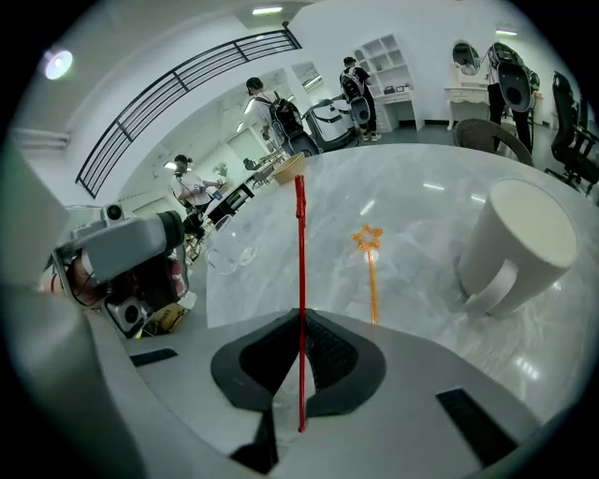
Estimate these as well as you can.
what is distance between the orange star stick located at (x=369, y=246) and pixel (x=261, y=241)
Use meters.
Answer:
Somewhere around 0.250 meters.
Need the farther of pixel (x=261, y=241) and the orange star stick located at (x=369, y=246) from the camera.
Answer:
Pixel (x=261, y=241), it's more distant.
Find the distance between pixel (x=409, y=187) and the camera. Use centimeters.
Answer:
21.2 centimeters.
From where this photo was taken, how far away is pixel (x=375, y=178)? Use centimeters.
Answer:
27.7 centimeters or so.
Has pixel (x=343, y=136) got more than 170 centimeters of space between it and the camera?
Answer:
yep
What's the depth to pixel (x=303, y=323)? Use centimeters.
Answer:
9.7 centimeters.
